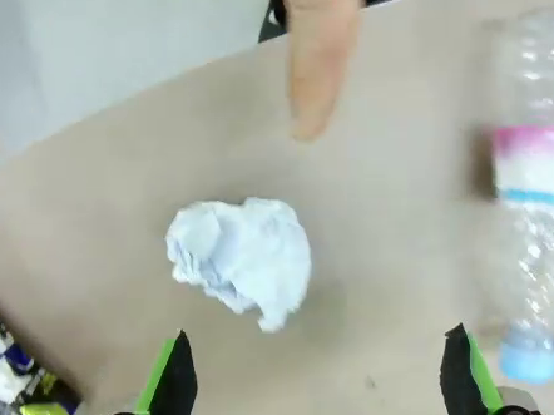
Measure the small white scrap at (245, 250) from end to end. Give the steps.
True size ≈ 5.9 cm
Edges: (179, 212), (306, 285)
Apparent size = √((306 − 179)² + (285 − 212)²) = 146 px
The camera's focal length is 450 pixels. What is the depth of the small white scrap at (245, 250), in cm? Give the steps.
Distance from the camera = focal length × true size / apparent size = 450 × 5.9 / 146 = 18.2 cm
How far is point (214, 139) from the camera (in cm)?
19.7
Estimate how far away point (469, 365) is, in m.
0.114
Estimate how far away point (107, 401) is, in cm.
20.8
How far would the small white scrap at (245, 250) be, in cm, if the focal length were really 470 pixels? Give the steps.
Distance from the camera = focal length × true size / apparent size = 470 × 5.9 / 146 = 19.0 cm
